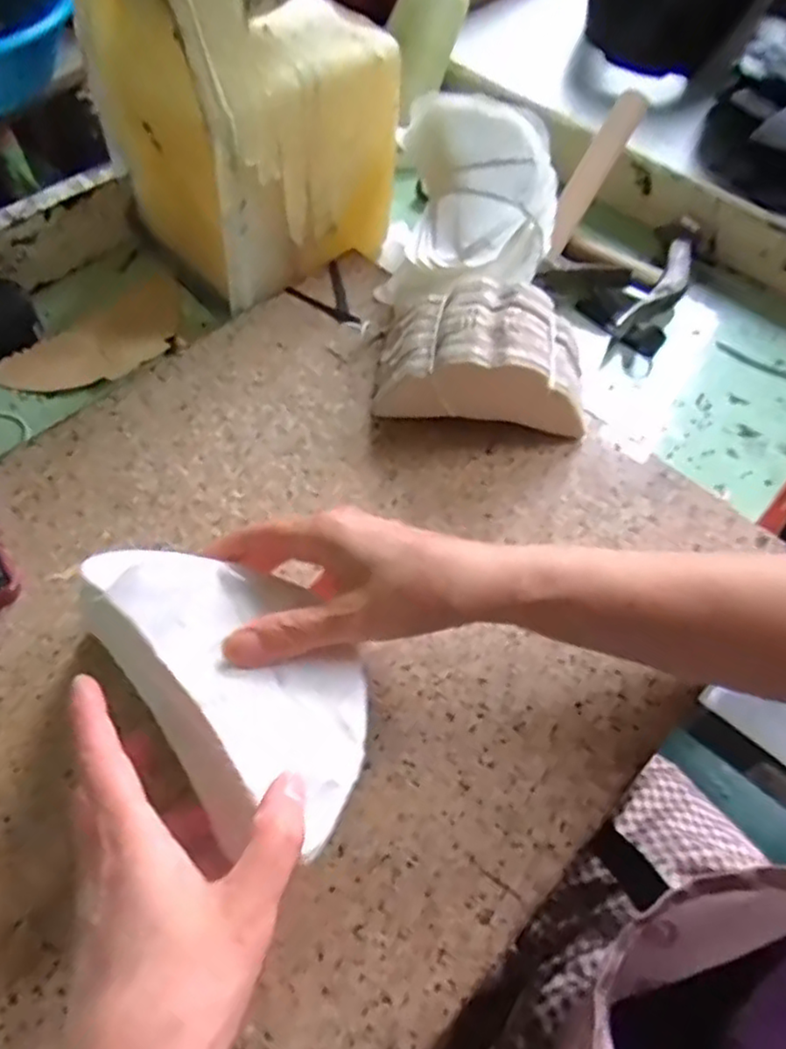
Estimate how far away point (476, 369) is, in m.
0.410
